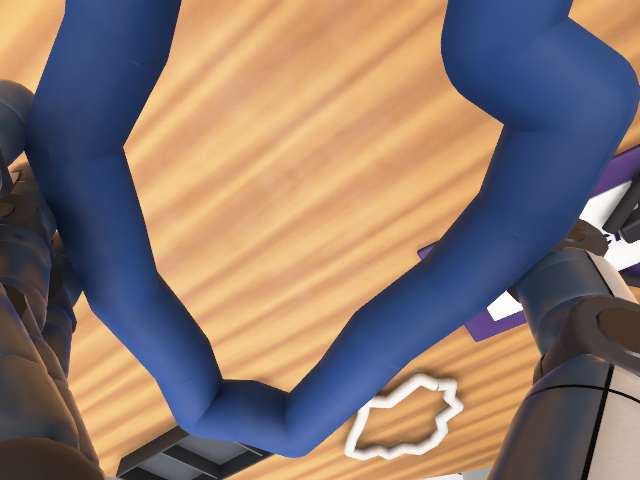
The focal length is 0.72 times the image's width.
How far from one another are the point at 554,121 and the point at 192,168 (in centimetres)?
26.4

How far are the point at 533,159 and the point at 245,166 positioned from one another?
0.244 metres

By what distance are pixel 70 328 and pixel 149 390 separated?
0.382 metres

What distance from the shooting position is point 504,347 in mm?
442

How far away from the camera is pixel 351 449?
519mm

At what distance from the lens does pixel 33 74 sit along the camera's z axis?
27.2 cm

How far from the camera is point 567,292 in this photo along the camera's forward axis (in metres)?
0.099

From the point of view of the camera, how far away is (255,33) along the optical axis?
0.263 metres

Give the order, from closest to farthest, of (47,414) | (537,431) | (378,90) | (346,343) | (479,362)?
1. (47,414)
2. (537,431)
3. (346,343)
4. (378,90)
5. (479,362)

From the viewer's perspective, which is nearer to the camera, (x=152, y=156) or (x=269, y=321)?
(x=152, y=156)

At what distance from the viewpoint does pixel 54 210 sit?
0.115 metres

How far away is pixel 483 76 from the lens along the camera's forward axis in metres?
0.083

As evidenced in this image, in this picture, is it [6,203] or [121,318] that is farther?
[121,318]

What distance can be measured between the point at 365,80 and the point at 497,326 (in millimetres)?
256

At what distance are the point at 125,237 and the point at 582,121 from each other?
10.8 centimetres

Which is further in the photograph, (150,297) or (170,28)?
(150,297)

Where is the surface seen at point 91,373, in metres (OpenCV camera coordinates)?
(-0.218, 0.127, 0.443)

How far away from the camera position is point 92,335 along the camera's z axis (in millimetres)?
411

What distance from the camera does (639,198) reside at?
0.320 metres

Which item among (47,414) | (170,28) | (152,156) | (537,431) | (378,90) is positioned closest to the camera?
(47,414)

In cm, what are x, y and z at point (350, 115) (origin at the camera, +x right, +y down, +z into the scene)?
(1.9, -7.9, 29.5)

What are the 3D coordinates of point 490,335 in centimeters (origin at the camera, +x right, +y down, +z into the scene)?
(15.5, 8.7, 42.3)

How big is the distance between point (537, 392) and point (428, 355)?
1.244 ft
